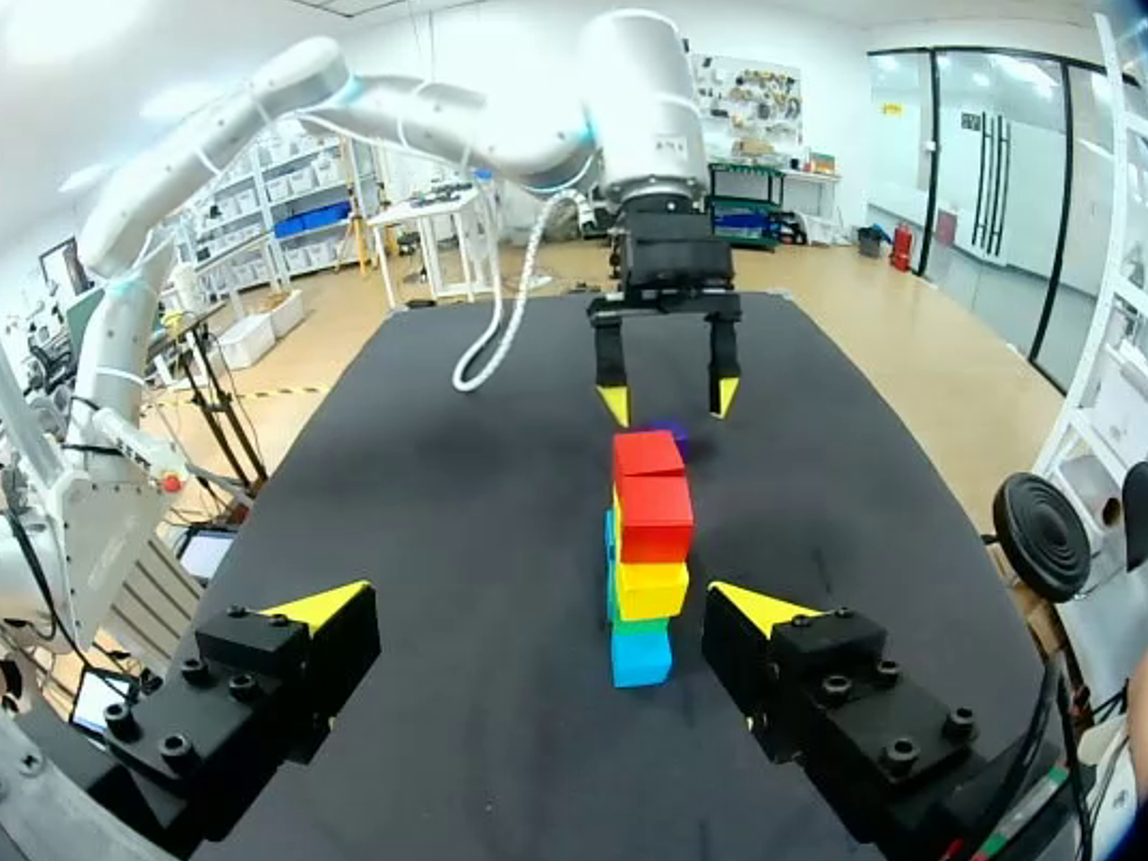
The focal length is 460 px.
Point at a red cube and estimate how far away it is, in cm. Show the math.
Pixel: (655, 501)
Edges: (654, 475), (654, 563)
Size in pixels = 563 - 475 = 88 px
Physical size ≈ 4.0 cm
Distance = focal length · physical size / size in pixels = 460 · 4.0 / 88 = 20.9 cm
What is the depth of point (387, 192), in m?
3.766
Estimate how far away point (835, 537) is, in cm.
29.9
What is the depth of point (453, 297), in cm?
292.9
